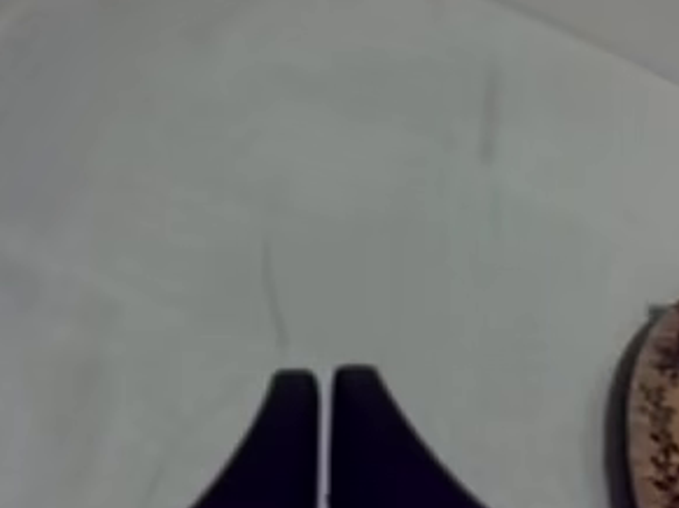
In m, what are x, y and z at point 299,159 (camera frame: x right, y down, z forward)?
(-0.020, -0.048, 0.455)

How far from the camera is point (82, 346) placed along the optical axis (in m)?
0.341

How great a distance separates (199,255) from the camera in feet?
1.284

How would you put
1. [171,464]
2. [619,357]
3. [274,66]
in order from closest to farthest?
1. [171,464]
2. [619,357]
3. [274,66]

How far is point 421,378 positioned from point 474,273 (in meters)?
0.075

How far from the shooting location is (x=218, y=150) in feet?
1.449

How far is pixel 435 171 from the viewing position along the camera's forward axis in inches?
18.90

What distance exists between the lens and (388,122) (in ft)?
1.636

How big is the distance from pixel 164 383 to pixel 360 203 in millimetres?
149

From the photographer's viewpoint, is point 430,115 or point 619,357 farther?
point 430,115

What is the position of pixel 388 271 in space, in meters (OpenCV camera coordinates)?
(0.023, 0.008, 0.417)

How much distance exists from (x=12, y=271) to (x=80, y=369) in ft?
0.184

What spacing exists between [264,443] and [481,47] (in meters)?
0.522

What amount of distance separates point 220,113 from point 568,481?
25.2 cm

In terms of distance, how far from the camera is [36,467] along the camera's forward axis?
0.976ft

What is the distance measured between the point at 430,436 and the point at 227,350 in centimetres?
8.8

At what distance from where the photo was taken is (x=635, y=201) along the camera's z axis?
0.520 m

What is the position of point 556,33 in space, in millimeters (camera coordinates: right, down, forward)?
(161, -162, 642)

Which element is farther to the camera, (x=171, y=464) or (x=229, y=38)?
(x=229, y=38)

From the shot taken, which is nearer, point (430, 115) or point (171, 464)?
point (171, 464)

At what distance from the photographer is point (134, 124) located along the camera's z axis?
1.442 ft

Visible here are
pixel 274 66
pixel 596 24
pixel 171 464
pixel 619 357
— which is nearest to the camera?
pixel 171 464

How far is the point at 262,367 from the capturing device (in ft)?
1.175
